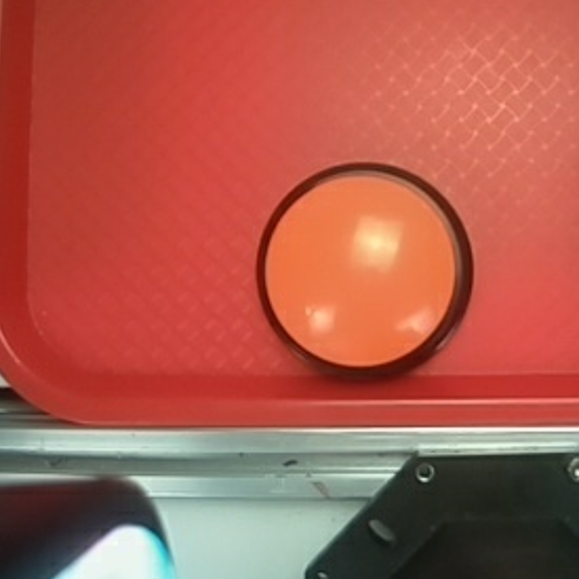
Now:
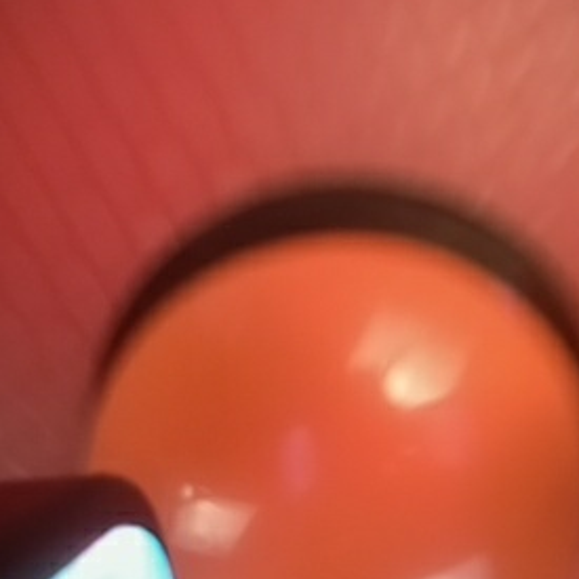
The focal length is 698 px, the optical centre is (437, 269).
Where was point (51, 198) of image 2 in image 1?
[208, 200]
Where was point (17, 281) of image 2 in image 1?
[202, 239]
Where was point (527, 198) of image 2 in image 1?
[408, 144]
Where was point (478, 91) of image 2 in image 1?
[375, 105]
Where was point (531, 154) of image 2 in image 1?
[405, 125]
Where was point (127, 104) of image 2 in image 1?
[230, 152]
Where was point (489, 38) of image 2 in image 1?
[373, 82]
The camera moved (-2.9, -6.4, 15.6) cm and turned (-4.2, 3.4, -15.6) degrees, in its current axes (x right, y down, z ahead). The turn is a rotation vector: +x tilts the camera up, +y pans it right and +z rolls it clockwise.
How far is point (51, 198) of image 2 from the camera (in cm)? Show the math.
Same point in image 1: (208, 200)
Lens distortion: too large to triangulate
Estimated depth ≈ 12.4 cm
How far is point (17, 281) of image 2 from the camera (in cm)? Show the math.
Same point in image 1: (202, 239)
Lens distortion: too large to triangulate
Estimated depth ≈ 12.4 cm
